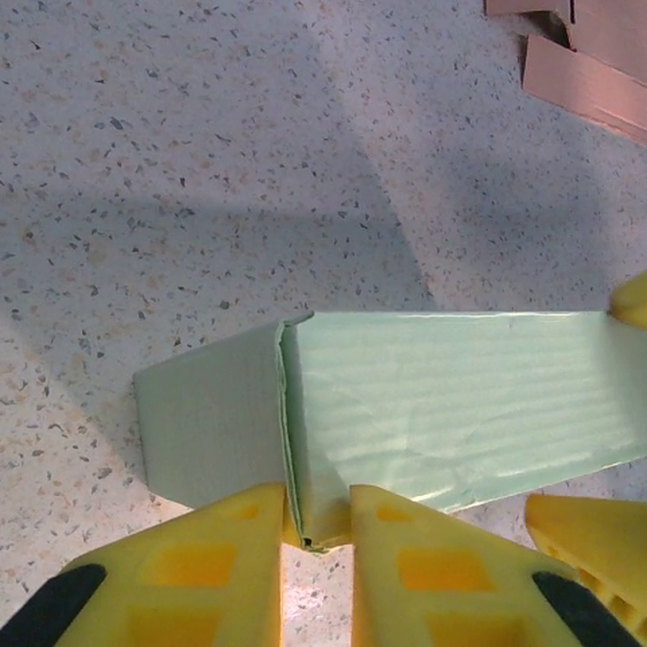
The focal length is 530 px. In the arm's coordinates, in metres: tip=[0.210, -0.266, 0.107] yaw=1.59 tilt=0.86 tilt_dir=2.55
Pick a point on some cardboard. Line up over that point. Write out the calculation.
Cardboard: at (454, 411)
Spot straight below the gripper: (317, 515)
Offset right in the picture: about 0.029 m
Offset up in the picture: about 0.019 m
Picture right, in the arm's axes = (cos(yaw), sin(yaw)) = (cos(1.59), sin(1.59)) = (-0.019, 1.000)
Picture up, in the arm's axes = (-sin(yaw), cos(yaw)) = (-1.000, -0.019)
Move = offset right * picture right + offset up * picture up = 0.029 * (-0.019, 1.000) + 0.019 * (-1.000, -0.019) = (-0.020, 0.029) m
Target = tip + move = (0.210, -0.266) + (-0.020, 0.029) = (0.190, -0.237) m
Distance to move = sqrt((-0.020)^2 + 0.029^2) = 0.035 m
Lined up before the move (within 0.02 m)? 0.035 >= 0.02, so no
